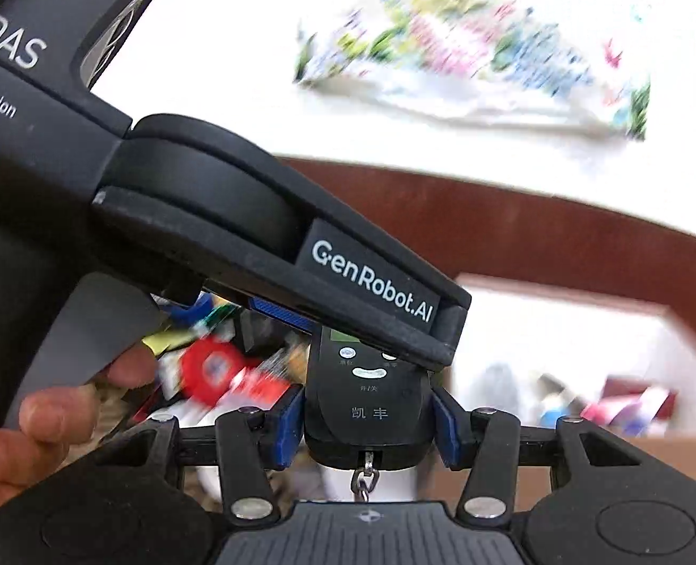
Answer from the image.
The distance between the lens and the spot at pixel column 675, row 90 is 353 mm.
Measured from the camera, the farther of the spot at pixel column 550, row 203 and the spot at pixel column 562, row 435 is the spot at pixel column 550, row 203.
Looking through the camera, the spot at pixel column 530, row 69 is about 380 mm away.
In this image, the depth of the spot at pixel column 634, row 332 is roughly 414 mm.
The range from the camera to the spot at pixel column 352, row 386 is 118 mm.
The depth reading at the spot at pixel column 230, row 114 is 529 mm.
